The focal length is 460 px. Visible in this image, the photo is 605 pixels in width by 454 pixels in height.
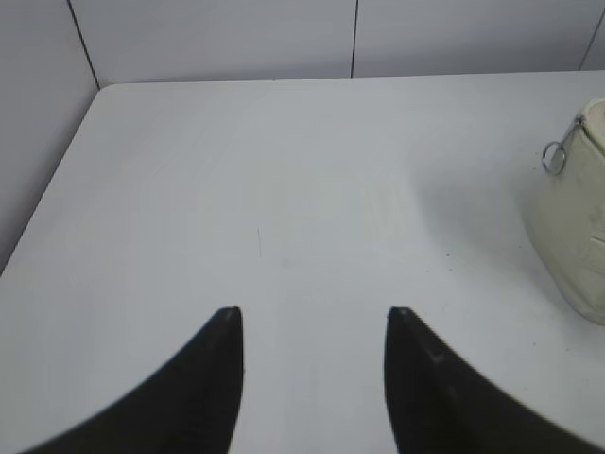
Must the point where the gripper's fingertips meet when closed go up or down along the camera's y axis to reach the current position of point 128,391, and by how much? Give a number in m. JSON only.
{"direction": "down", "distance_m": 0.110}

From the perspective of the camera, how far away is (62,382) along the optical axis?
388 millimetres

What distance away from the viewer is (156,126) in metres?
0.649

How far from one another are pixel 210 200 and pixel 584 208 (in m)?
0.372

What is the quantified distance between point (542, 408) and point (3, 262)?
21.28 inches

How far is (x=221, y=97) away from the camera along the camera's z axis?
695 mm

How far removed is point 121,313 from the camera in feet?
1.426

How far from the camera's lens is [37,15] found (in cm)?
58.1

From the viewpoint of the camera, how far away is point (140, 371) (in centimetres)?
39.3

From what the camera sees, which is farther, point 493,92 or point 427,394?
point 493,92

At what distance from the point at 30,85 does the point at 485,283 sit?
56.2cm

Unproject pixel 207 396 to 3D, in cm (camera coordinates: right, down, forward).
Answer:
(-1.7, 3.4, 8.5)

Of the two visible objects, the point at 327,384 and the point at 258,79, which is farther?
the point at 258,79

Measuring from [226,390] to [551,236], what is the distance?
0.428 m

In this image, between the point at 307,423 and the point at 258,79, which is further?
the point at 258,79

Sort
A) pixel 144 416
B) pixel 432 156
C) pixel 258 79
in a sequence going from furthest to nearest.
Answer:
pixel 258 79
pixel 432 156
pixel 144 416

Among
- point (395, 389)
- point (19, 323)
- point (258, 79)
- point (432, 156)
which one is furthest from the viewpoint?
point (258, 79)

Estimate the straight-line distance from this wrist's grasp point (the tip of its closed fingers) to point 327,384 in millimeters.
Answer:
281

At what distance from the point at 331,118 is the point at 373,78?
0.128 meters

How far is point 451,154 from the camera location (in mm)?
586

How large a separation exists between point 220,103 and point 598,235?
1.651 ft

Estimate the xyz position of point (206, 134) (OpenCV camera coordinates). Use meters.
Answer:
(-0.130, -0.104, 0.630)

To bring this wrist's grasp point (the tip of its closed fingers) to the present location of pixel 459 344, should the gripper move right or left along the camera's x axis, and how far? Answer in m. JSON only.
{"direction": "right", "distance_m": 0.133}

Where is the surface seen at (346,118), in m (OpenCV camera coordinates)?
(0.061, -0.129, 0.646)

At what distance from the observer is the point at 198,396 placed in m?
0.079

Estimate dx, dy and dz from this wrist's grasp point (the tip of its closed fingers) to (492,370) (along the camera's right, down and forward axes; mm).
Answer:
(153, 96, 267)

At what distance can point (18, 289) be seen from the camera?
458mm
